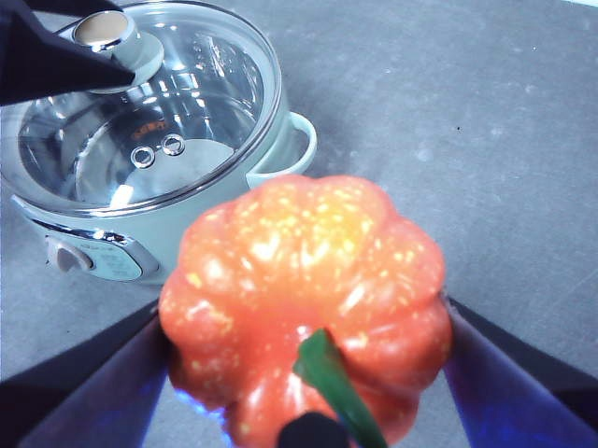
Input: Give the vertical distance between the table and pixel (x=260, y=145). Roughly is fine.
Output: 13 cm
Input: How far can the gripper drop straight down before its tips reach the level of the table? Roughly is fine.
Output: 24 cm
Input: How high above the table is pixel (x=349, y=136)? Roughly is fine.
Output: 0 cm
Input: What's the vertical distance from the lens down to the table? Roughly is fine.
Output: 37 cm
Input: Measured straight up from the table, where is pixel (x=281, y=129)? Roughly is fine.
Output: 12 cm
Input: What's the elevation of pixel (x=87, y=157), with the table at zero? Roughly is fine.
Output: 5 cm
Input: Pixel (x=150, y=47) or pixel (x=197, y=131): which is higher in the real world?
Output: pixel (x=150, y=47)
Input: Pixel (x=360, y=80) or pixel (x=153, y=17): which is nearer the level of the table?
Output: pixel (x=360, y=80)
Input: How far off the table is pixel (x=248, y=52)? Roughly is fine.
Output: 12 cm
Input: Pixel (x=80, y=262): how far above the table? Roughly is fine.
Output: 8 cm
